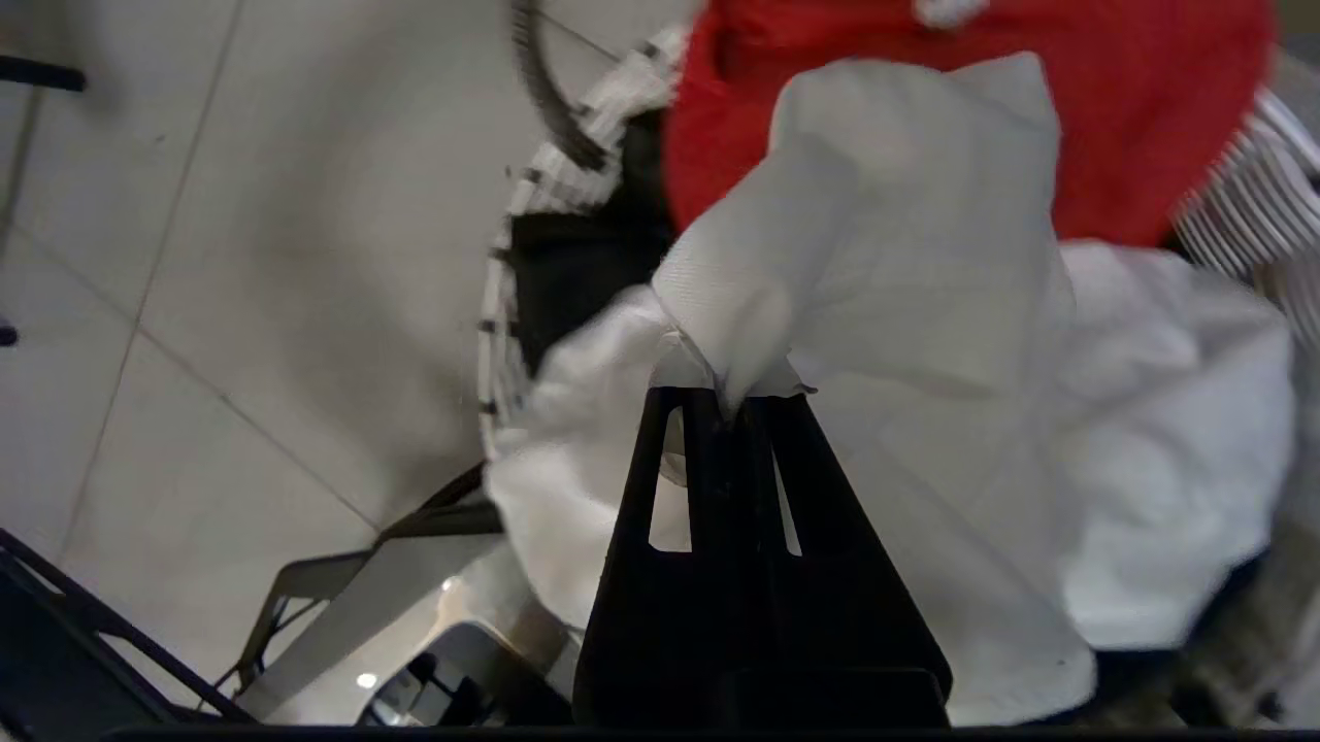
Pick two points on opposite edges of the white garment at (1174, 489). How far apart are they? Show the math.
Real span ~ 13.2 cm
Edge pixels: (1172, 646), (1179, 259)
Span in the image = sqrt((1179 - 1172)**2 + (646 - 259)**2) = 387 px
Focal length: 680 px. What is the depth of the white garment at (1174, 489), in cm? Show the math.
Distance = focal length * real span / span in the image = 680 * 13.2 / 387 = 23.2 cm
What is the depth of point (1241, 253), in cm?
24.6
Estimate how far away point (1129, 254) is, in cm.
21.8
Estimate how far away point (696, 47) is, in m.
0.277
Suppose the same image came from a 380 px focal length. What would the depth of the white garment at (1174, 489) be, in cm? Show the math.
Distance = focal length * real span / span in the image = 380 * 13.2 / 387 = 13.0 cm
